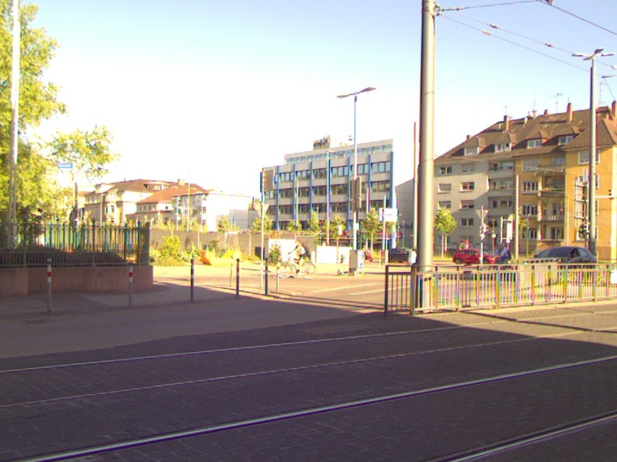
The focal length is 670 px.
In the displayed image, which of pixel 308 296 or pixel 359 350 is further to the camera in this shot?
pixel 308 296

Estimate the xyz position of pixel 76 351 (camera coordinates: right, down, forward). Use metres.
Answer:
(-2.79, 1.39, 7.79)

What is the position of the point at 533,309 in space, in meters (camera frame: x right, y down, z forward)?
(4.54, 1.56, 14.39)

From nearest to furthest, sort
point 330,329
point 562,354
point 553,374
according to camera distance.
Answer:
point 553,374 < point 562,354 < point 330,329

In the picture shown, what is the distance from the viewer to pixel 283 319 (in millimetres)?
11054

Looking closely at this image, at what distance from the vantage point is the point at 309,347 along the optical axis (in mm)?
8611

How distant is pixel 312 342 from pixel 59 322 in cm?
461

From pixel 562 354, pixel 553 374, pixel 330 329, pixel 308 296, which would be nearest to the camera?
pixel 553 374

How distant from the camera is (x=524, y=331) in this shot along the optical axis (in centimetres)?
1087

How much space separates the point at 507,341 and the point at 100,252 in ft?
39.1

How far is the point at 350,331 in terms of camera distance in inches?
405

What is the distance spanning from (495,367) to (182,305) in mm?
8209

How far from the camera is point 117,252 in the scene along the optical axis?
58.3 ft

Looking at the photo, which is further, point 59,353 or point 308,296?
point 308,296

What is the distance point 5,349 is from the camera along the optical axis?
8.13 m

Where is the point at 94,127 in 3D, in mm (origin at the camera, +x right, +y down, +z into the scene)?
(-19192, -8895, 58610)

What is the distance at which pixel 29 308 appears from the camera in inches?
489

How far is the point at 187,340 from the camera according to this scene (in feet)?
29.2

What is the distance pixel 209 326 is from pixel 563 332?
17.7ft

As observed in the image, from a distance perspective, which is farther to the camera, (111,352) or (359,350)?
(359,350)

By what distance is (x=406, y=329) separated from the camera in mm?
10716

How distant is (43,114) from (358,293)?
40.7 m

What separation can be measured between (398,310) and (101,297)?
663cm
